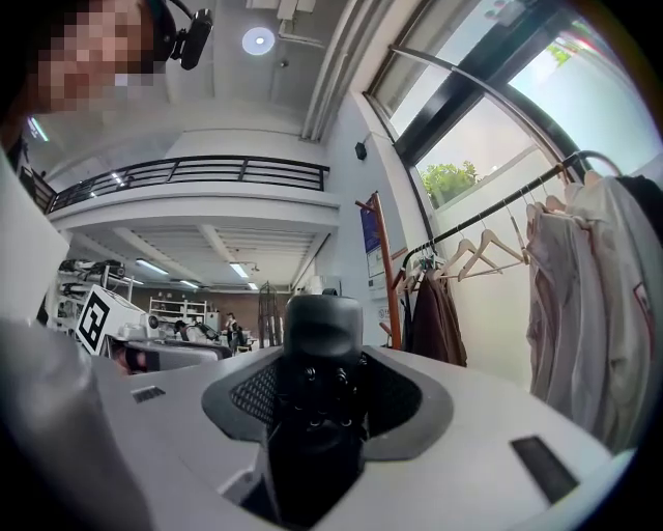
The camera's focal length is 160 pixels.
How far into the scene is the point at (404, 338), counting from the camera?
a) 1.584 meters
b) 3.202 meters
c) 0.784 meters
c
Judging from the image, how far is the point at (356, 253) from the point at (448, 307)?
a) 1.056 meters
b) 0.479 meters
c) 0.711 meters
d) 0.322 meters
a
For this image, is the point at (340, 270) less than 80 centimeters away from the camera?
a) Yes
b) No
b
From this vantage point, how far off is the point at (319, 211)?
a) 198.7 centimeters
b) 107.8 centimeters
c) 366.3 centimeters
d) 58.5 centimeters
a
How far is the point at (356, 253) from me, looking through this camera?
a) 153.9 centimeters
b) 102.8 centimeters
a
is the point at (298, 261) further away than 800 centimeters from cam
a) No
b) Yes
a
